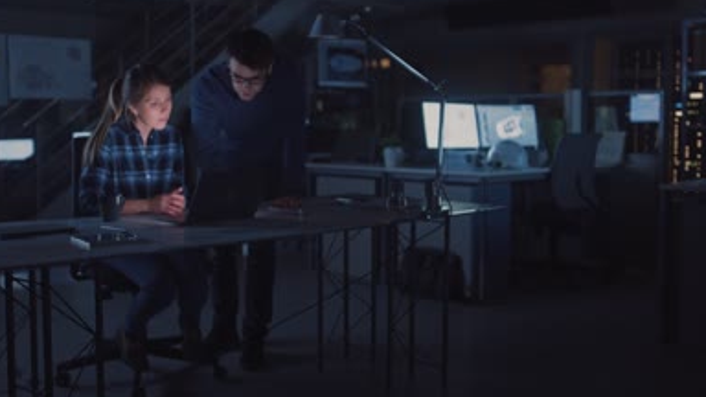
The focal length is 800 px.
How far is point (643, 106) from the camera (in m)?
6.906
